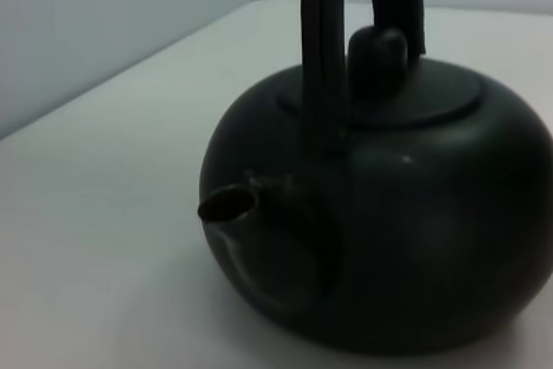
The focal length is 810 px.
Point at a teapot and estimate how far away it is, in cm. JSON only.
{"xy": [384, 210], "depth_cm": 25.9}
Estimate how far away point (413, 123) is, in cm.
27.3
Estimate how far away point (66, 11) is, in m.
0.56
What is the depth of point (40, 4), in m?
0.53
